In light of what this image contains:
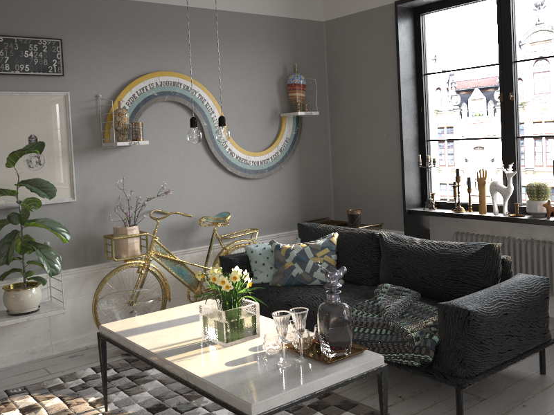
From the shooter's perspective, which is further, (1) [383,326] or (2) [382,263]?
(2) [382,263]

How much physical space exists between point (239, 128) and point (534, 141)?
116ft

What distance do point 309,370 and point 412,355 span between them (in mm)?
869

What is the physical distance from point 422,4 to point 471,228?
199cm

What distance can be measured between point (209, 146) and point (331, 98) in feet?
4.87

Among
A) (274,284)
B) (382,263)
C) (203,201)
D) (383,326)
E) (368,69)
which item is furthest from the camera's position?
(368,69)

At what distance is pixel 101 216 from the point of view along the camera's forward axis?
15.5 feet

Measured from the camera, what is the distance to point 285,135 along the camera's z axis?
5714mm

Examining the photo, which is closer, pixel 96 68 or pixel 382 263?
pixel 382 263

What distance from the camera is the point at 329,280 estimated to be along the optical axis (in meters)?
2.71

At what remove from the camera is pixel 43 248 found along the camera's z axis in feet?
13.7

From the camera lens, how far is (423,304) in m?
3.63

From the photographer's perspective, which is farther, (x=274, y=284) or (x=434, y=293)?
(x=274, y=284)

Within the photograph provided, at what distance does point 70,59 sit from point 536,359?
381cm

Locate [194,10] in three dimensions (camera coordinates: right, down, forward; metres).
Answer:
(-0.70, -1.67, 5.08)

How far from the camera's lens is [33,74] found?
4.31 m

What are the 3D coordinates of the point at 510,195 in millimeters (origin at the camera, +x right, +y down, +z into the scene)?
(1808, -94, 4707)

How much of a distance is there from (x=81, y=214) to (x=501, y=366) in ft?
10.0

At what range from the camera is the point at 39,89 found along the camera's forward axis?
14.3 feet

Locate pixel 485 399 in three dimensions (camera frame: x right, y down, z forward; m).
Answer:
(1.14, 1.05, 3.40)

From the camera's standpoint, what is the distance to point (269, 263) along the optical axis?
465 centimetres

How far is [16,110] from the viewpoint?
14.0ft

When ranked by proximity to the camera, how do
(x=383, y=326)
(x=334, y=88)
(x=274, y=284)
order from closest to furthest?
(x=383, y=326) → (x=274, y=284) → (x=334, y=88)
